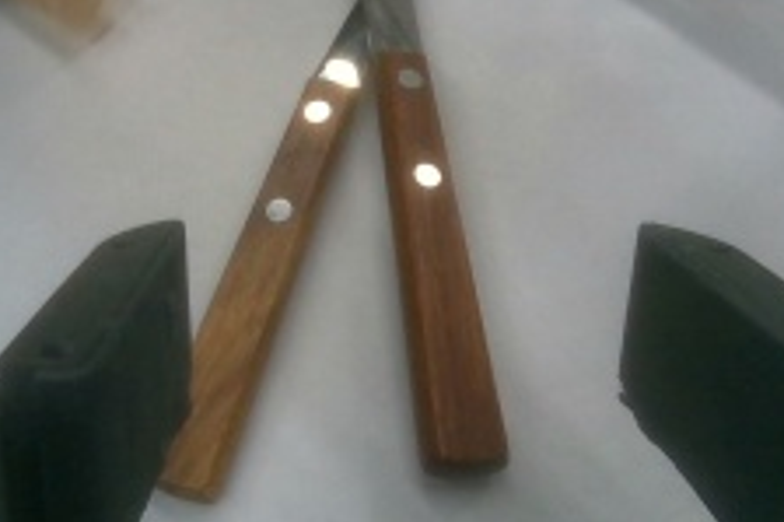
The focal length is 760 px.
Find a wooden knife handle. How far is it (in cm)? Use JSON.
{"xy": [460, 418], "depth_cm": 13.9}
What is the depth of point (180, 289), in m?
0.094
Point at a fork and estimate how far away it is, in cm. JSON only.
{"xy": [250, 299], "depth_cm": 15.7}
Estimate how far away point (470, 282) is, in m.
0.154
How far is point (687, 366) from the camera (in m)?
0.083
